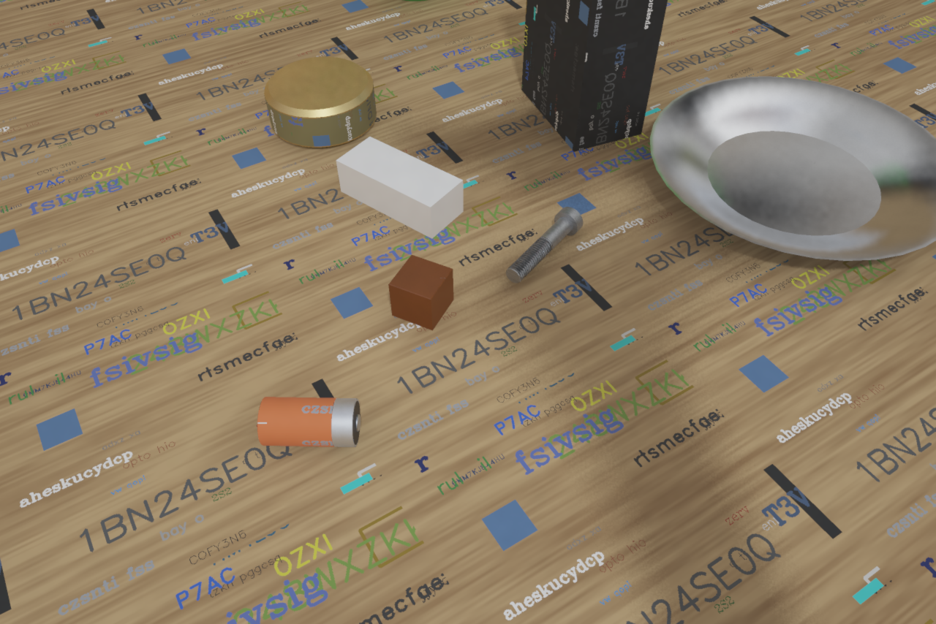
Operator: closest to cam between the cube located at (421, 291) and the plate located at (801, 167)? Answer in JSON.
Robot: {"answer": "cube"}
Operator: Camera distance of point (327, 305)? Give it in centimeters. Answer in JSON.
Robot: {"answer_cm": 48.1}
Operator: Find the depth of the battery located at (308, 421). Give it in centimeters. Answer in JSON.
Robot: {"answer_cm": 39.4}
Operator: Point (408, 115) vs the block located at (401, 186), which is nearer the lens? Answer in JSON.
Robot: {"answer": "block located at (401, 186)"}
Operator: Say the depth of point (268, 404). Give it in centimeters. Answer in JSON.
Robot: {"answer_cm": 39.9}
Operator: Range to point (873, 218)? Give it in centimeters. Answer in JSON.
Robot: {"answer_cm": 52.8}
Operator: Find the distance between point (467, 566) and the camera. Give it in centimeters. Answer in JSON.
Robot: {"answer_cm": 36.7}
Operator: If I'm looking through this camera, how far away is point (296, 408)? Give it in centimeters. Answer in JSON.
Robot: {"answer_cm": 39.8}
